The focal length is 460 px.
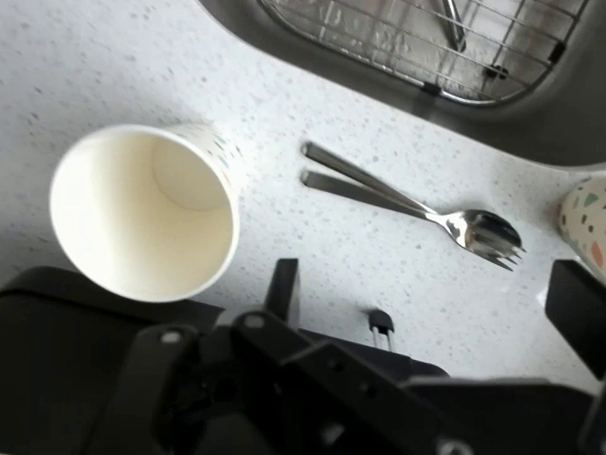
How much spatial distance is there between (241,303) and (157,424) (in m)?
0.288

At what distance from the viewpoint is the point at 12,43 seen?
30.8cm

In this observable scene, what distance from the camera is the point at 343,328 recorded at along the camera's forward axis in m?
0.376

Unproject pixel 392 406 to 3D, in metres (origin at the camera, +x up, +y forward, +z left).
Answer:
(-0.031, 0.079, -0.016)

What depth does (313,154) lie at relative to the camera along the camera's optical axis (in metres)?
0.324

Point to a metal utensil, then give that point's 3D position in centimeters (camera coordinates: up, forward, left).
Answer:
(455, 26), at (22.2, 50.0, -16.8)

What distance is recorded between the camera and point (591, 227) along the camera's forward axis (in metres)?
0.286

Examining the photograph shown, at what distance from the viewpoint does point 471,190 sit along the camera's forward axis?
332 millimetres

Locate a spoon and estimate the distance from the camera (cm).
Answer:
(463, 222), 32.6 cm

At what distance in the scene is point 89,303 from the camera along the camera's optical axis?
0.893 ft

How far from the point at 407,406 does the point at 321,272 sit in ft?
0.921

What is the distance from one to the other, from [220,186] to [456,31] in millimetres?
341

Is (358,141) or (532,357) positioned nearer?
(358,141)

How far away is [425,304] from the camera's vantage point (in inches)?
14.43

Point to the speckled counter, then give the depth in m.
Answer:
[88,76], 0.313 m

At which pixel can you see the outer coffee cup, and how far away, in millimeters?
[144, 215], 300 millimeters

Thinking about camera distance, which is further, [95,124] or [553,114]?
[553,114]

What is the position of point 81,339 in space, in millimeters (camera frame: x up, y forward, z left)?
(-58, 251, 115)

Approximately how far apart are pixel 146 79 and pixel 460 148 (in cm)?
21.8

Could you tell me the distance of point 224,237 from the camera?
25.4 cm

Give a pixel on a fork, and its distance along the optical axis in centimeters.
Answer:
(487,246), 32.2 centimeters

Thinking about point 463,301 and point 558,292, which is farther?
point 463,301
